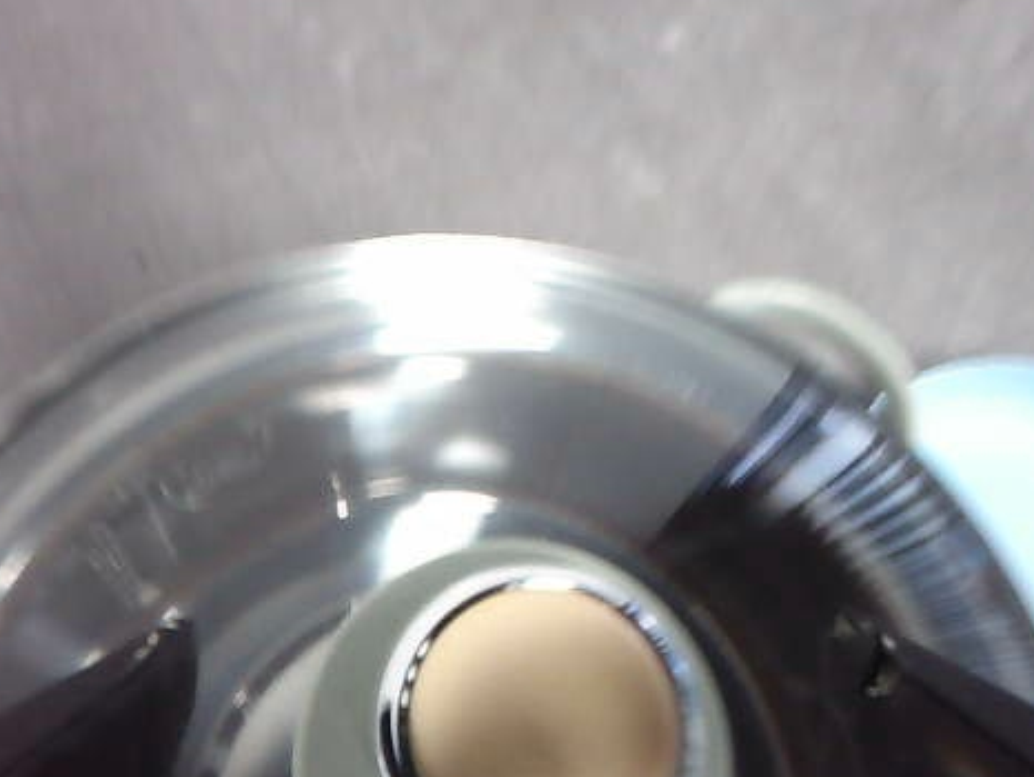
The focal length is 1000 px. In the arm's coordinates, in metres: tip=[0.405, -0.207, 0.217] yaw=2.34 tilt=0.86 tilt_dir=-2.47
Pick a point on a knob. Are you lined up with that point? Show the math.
Knob: at (542, 742)
Going straight down, the gripper lands at: (500, 682)
Offset right in the picture ~ 0.006 m
Offset up in the picture ~ -0.008 m
Picture right, in the arm's axes = (cos(yaw), sin(yaw)) = (cos(2.34), sin(2.34)) = (-0.696, 0.718)
Picture up, in the arm's axes = (-sin(yaw), cos(yaw)) = (-0.718, -0.696)
Move = offset right * picture right + offset up * picture up = 0.006 * (-0.696, 0.718) + (-0.008) * (-0.718, -0.696) = (0.002, 0.010) m
Target = tip + move = (0.405, -0.207) + (0.002, 0.010) = (0.407, -0.197) m
Distance to move = sqrt(0.002**2 + 0.010**2) = 0.010 m
Lined up (within 0.02 m)? 0.010 < 0.02, so yes
